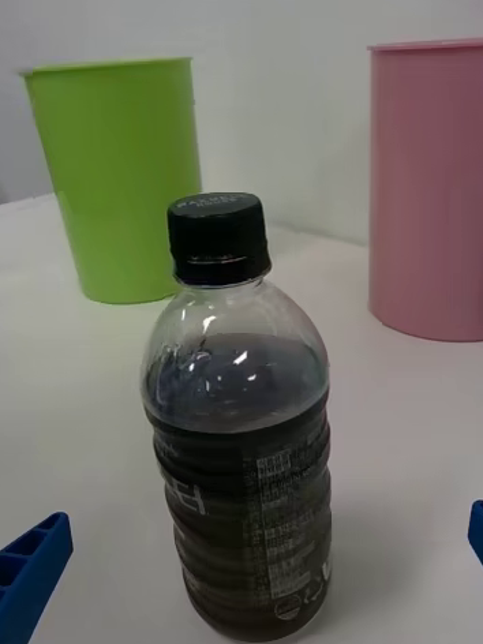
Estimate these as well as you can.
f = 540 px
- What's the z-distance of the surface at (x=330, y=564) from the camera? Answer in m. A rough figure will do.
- The surface at (x=330, y=564) is at a depth of 0.23 m.
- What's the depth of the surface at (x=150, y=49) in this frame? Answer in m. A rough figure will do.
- Seen from the camera, the surface at (x=150, y=49) lies at a depth of 0.84 m.
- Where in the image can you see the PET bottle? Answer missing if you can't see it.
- (x=239, y=435)
